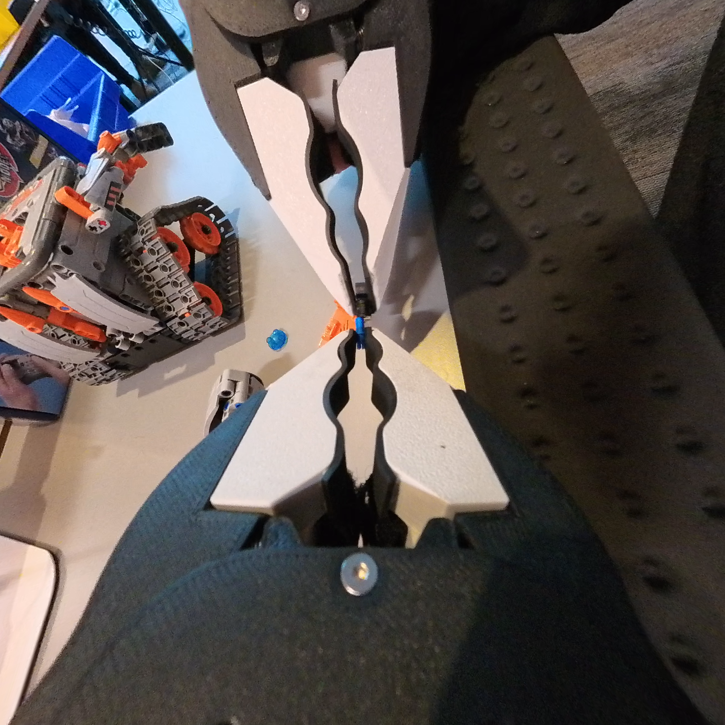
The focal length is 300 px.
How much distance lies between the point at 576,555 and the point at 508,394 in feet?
0.302

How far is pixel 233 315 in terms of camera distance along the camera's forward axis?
0.254 meters

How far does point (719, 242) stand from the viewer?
0.449 feet

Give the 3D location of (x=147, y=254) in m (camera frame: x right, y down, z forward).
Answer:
(-0.148, -0.074, 0.208)

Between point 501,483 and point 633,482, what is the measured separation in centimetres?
8.8

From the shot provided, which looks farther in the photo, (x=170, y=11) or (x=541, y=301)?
(x=170, y=11)

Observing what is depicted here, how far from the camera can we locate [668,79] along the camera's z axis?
0.942 m

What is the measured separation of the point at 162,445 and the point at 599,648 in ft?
0.932

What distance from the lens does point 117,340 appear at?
243mm

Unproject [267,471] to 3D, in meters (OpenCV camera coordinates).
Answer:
(-0.022, 0.025, 0.070)

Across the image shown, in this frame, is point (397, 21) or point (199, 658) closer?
point (199, 658)

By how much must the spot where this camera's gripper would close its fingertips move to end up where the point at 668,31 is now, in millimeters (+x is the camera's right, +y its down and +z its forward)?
(999, -1066, 841)

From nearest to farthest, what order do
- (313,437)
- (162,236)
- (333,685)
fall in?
(333,685)
(313,437)
(162,236)

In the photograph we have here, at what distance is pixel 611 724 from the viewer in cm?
3.6

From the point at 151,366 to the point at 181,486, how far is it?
10.60 inches

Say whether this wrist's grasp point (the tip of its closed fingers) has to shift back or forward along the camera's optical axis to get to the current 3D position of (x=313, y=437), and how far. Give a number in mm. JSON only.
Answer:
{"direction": "back", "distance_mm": 73}

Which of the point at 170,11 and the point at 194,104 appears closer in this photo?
the point at 194,104

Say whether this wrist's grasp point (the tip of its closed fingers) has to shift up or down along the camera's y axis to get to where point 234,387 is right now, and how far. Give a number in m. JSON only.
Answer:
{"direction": "down", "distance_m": 0.030}

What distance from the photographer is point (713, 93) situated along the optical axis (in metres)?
0.142

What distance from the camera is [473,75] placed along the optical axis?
0.208 metres

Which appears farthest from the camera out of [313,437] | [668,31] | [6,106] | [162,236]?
[668,31]

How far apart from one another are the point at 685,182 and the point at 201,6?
0.229 m

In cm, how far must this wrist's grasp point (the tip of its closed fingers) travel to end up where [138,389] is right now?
24.7

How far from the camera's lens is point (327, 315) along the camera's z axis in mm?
222

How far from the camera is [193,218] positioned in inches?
10.43

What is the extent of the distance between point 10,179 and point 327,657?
19.79 inches

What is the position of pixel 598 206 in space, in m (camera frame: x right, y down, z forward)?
(0.118, -0.078, 0.153)
